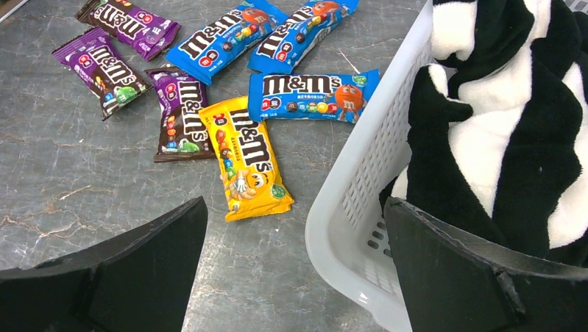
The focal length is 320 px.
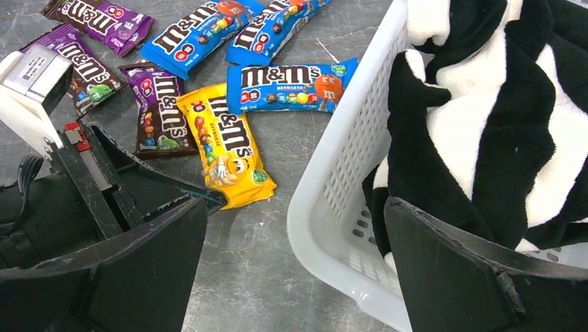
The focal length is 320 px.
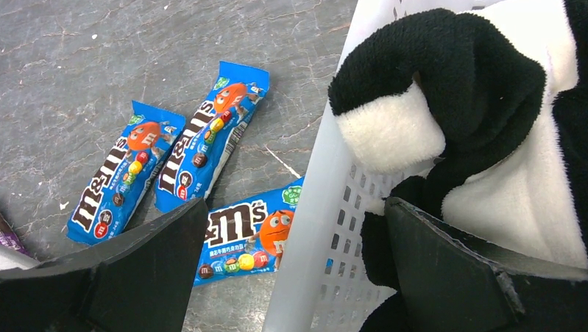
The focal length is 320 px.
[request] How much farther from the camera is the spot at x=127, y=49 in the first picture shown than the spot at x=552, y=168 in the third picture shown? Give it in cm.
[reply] 27.4 cm
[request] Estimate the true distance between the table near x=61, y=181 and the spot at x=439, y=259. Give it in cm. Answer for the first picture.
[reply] 37.9 cm
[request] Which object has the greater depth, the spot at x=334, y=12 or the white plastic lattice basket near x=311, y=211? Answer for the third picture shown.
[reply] the spot at x=334, y=12
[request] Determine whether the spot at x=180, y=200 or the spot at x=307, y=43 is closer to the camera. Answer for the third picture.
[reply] the spot at x=180, y=200
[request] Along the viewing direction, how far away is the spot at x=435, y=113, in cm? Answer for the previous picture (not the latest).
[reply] 22.8 cm
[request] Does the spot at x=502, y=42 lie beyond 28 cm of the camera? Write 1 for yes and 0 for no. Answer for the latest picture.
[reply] 0
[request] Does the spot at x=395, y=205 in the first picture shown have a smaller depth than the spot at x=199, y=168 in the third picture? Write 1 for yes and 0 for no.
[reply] 1
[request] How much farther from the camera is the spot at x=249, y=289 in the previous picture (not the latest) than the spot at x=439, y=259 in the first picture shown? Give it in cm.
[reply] 18.9 cm
